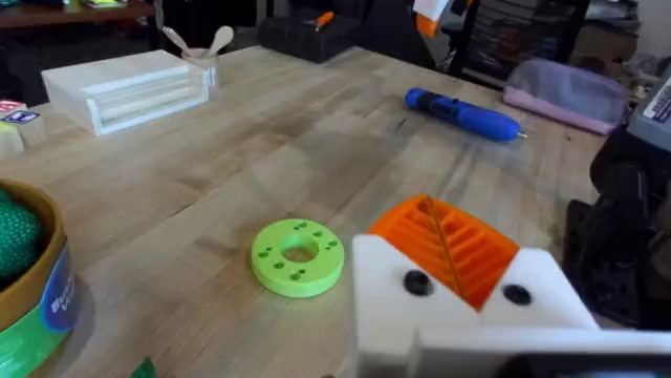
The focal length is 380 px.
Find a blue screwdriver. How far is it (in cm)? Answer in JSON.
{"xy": [485, 122], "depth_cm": 66.4}
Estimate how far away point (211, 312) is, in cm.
32.4
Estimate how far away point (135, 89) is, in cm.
54.3
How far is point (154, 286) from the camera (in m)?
0.34
